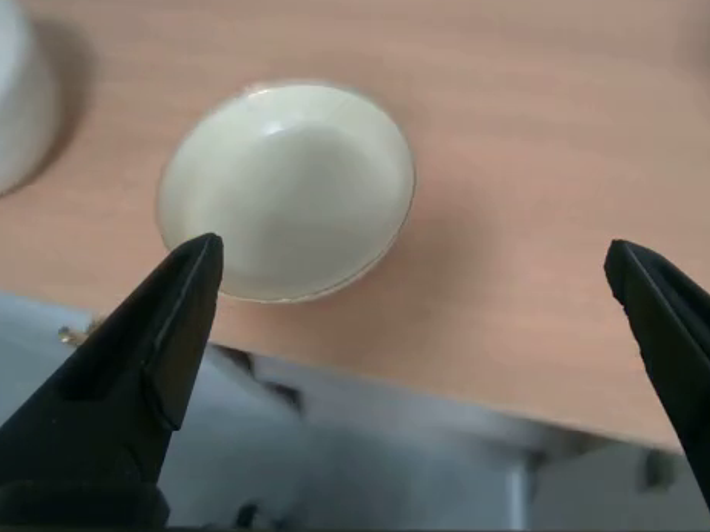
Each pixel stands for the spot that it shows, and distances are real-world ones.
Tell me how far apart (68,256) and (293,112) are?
0.15m

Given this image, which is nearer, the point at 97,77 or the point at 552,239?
the point at 552,239

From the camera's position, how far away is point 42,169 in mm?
303

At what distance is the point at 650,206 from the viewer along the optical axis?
0.26m

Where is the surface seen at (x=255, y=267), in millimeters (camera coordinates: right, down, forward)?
(-50, 1, 259)

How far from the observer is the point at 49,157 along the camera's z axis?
307mm

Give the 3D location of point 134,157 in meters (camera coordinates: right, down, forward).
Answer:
(-0.130, -0.064, 0.302)

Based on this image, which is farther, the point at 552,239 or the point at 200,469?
the point at 200,469

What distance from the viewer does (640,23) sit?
33.2 cm

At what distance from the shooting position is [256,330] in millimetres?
243

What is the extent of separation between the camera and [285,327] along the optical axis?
24.3 centimetres

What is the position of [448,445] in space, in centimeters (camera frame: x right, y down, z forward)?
(15.5, 29.6, 82.2)

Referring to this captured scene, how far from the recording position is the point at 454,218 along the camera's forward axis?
265 mm

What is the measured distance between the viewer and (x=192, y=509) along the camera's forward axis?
957mm

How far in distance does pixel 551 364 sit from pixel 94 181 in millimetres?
265

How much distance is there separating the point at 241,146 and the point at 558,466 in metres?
0.51

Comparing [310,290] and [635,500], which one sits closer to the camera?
[310,290]

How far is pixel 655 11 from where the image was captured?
337 millimetres

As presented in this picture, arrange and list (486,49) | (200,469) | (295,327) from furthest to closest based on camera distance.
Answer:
(200,469) → (486,49) → (295,327)

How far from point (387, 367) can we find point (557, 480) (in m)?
0.46

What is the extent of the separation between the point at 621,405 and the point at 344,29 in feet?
0.95

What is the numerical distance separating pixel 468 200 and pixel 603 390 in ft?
0.38

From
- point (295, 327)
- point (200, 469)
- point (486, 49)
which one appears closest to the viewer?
point (295, 327)
